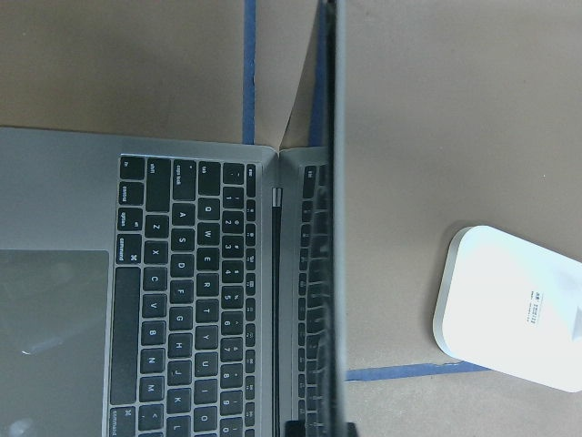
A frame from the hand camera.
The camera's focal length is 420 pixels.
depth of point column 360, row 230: 36.3 cm.
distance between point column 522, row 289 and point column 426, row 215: 10.8 cm.
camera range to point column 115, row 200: 30.8 cm.
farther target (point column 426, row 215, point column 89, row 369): Point column 426, row 215.
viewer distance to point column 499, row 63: 42.8 cm.
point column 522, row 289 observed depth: 38.0 cm.
